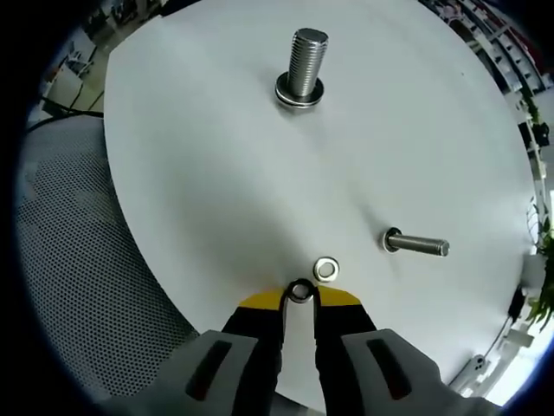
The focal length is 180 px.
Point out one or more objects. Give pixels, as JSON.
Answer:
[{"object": "mesh chair", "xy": [78, 260]}]

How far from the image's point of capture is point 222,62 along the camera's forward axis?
128 millimetres

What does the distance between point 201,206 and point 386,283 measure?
0.158 metres

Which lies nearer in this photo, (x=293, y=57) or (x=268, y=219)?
(x=293, y=57)

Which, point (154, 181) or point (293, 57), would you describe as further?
point (154, 181)

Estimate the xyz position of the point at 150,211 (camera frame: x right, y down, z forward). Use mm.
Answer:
(-113, 2, 116)

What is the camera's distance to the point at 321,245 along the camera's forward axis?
0.126 metres

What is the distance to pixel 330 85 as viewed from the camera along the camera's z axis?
0.444 feet

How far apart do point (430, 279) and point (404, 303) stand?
0.127 ft

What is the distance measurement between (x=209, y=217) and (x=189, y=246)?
0.028 m

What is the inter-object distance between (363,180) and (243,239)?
9.9 centimetres

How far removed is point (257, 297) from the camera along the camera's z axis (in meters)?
0.090

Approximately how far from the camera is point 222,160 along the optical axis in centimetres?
12.3

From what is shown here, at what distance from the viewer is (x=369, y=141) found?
0.135m

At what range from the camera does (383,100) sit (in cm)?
14.0

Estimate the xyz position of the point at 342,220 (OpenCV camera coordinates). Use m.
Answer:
(0.037, 0.009, 0.129)

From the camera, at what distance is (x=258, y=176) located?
12.5 cm

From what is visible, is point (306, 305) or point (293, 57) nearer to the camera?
point (293, 57)
